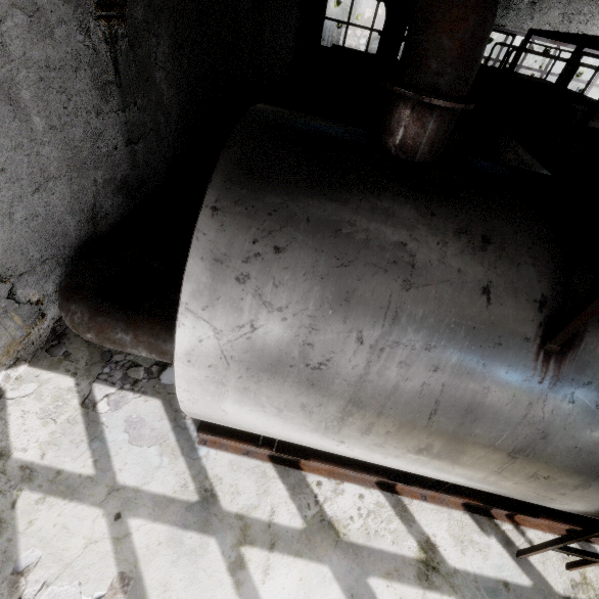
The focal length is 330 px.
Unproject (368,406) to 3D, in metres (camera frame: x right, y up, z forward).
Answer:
(0.54, -0.84, 2.56)

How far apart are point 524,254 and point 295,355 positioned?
185cm

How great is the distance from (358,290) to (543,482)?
237cm

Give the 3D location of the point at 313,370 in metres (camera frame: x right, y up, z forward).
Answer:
(0.11, -0.54, 2.48)

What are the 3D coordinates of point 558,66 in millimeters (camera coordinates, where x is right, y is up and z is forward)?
(16086, 14434, 20183)

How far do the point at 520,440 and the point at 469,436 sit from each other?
379 mm

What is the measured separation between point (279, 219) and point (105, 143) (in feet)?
14.7

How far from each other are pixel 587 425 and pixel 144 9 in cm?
786

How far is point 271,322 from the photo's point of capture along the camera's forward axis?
2.39 metres

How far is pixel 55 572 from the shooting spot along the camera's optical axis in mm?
3262

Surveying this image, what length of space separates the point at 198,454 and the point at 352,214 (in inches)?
144

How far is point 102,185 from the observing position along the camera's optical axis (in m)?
5.38

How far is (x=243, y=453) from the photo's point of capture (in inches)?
171

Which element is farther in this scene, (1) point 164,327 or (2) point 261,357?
(1) point 164,327

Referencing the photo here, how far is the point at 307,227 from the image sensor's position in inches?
93.2

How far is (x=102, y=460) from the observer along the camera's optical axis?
404 cm

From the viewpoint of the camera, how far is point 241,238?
2.34 meters

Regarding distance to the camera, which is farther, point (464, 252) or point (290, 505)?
point (290, 505)

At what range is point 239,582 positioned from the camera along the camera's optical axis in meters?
3.44

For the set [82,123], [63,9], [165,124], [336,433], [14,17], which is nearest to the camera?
[336,433]

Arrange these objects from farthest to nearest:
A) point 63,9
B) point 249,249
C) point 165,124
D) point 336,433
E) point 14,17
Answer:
point 165,124 → point 63,9 → point 14,17 → point 336,433 → point 249,249

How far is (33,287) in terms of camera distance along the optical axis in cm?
452

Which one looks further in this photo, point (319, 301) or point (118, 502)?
point (118, 502)
